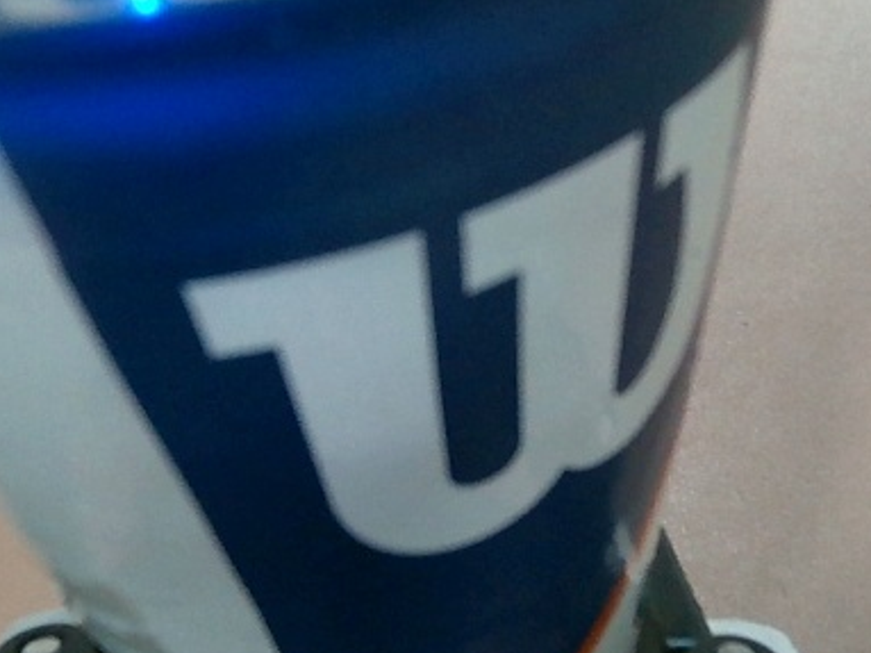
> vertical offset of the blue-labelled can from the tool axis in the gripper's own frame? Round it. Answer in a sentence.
Relative to where the jaws point in the wrist view, the blue-labelled can is 0.08 m up.
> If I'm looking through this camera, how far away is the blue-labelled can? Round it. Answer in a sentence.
The camera sees the blue-labelled can at a depth of 0.05 m.
